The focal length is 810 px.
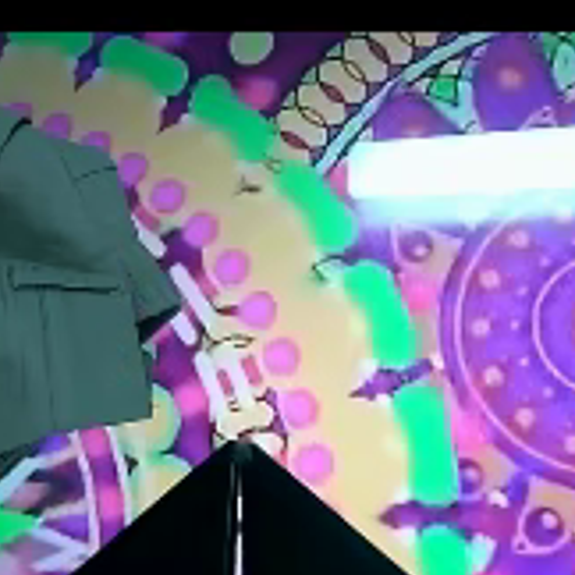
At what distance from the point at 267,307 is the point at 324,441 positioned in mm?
75

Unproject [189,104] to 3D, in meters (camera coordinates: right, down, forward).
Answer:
(-0.053, -0.099, 0.454)

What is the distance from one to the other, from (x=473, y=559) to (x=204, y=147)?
250 millimetres

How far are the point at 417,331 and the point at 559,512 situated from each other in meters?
0.10

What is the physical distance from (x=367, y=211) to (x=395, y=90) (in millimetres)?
65

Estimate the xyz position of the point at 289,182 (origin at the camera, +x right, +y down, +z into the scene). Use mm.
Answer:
(1, -54, 431)

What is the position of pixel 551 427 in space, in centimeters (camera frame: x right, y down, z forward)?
(12.0, 6.4, 37.6)

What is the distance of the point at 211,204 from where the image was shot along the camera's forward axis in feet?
1.43

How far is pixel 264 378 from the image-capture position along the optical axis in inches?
16.00

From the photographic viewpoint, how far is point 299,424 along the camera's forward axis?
1.302ft

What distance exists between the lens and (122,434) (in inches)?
16.28

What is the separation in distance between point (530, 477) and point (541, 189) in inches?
5.40

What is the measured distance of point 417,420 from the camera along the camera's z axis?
1.270 ft

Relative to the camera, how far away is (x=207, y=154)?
44.4 centimetres

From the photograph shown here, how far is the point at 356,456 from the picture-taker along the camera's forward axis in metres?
0.39

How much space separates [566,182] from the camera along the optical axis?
40.5cm

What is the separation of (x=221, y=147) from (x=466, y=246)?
139 millimetres

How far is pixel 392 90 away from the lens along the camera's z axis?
0.43m
